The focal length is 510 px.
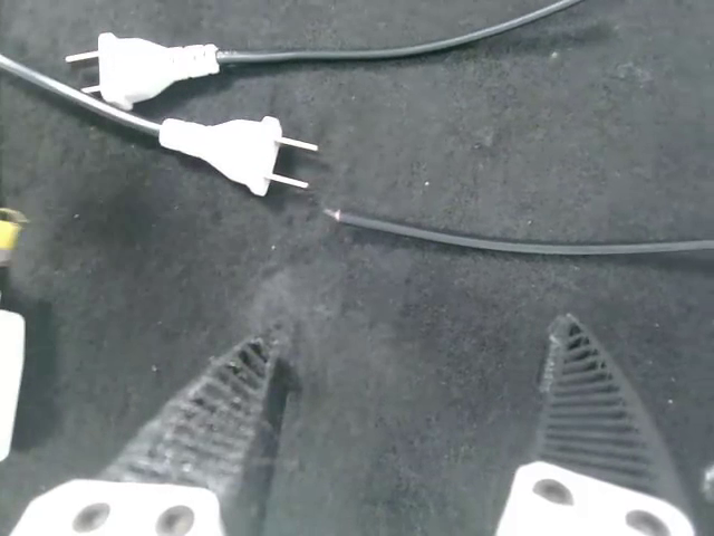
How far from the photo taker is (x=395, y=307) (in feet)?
0.534

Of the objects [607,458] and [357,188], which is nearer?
[607,458]

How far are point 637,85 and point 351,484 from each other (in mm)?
155

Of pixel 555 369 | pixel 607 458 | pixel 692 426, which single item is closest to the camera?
pixel 607 458

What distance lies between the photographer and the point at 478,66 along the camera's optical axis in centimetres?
16.9

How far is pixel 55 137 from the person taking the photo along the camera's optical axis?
18.1cm

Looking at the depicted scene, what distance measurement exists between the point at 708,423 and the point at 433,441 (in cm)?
8.1

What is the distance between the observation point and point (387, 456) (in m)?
0.158

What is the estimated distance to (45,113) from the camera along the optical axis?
0.183 m

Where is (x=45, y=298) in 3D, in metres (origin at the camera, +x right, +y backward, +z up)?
(-0.105, -0.175, -0.013)

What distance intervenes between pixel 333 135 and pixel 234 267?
0.182 feet

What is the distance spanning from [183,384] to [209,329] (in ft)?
0.064

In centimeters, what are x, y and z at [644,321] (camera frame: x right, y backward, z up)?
(8.9, -15.4, -1.8)

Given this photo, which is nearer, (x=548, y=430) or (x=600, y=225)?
(x=548, y=430)

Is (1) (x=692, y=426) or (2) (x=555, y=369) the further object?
(1) (x=692, y=426)

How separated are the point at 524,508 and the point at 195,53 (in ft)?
0.531

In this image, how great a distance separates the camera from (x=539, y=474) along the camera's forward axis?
0.078 m

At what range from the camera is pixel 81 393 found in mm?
171

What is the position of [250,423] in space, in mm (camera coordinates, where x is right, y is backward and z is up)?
(-19, -96, -31)

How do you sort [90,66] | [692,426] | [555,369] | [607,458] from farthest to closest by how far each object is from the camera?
[90,66] > [692,426] > [555,369] > [607,458]

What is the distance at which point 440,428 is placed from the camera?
0.157m

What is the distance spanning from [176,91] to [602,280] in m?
0.155

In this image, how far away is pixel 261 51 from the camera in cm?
17.7
